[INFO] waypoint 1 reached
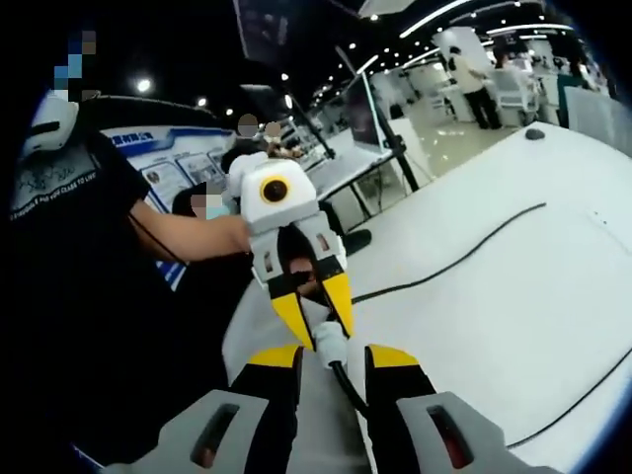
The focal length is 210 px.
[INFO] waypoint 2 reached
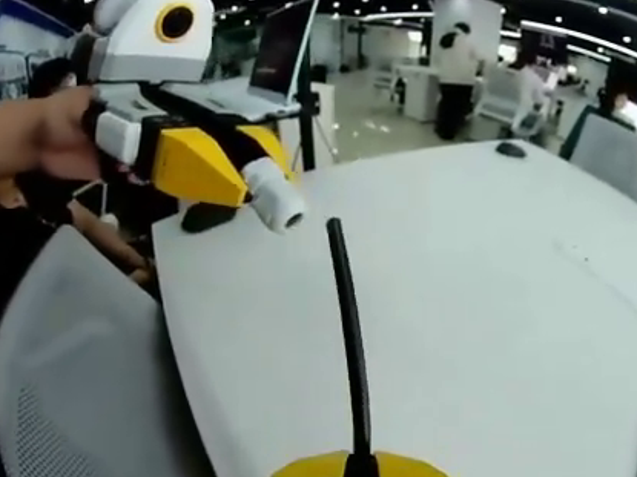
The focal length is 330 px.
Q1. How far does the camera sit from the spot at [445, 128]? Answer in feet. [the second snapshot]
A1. 10.7 ft

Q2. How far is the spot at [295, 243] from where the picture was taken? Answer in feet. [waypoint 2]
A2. 1.5 ft

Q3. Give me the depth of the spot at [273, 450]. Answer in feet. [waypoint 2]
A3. 0.7 ft

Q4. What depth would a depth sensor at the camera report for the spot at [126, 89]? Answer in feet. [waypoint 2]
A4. 0.5 ft

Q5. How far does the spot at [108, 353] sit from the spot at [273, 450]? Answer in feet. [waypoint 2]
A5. 0.6 ft

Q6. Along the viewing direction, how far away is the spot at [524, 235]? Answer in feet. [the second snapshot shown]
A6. 1.5 ft

